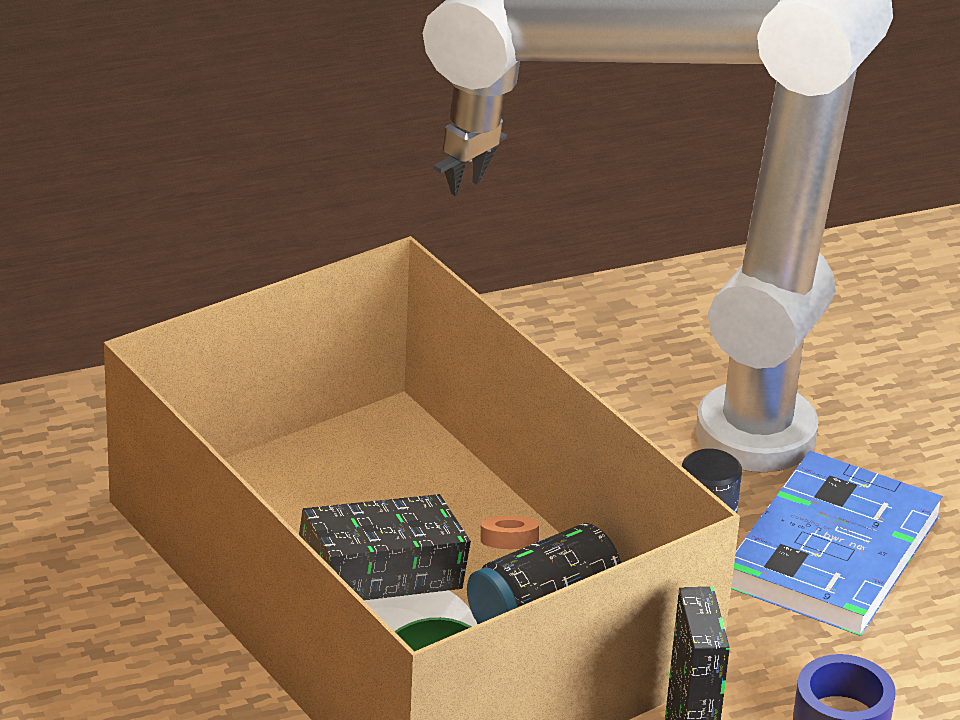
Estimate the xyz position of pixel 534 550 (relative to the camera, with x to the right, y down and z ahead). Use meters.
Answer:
(0.058, 0.202, 3.168)

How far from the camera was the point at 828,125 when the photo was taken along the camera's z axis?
319.6cm

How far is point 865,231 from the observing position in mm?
3869

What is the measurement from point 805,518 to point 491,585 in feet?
1.345

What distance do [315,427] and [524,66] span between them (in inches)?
94.24

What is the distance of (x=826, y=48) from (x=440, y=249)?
2172 millimetres

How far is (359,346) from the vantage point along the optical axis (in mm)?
3454

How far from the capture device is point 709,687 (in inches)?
116.22

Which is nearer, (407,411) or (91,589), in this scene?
(91,589)

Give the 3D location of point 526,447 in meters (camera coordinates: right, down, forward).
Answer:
(0.052, 0.098, 3.337)

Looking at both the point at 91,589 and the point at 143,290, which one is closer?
the point at 91,589

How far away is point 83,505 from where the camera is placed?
10.967 feet

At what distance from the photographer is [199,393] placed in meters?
3.341

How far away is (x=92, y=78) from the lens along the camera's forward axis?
18.550 ft

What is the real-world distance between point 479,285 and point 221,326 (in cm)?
186.6

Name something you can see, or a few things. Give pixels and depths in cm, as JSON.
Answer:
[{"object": "book", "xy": [834, 542], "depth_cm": 330.1}]

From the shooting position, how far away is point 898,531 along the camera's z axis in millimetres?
3321

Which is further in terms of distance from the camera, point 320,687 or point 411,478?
point 411,478
